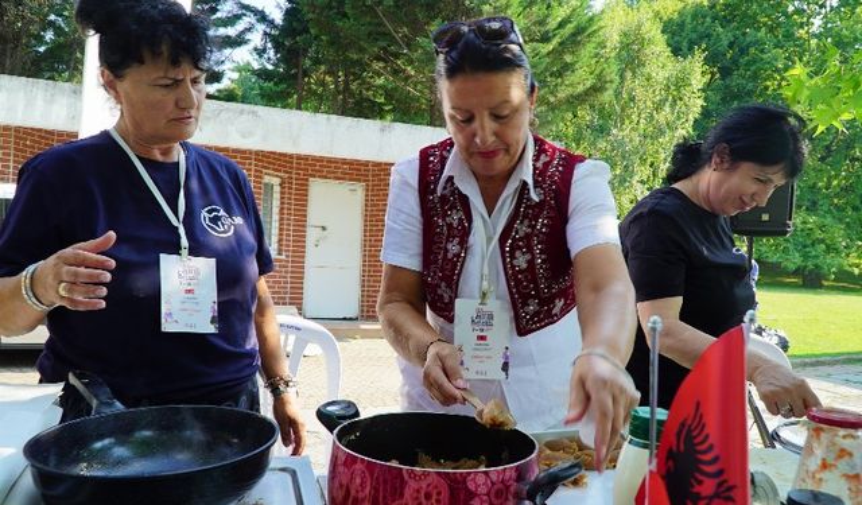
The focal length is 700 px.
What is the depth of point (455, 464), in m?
1.115
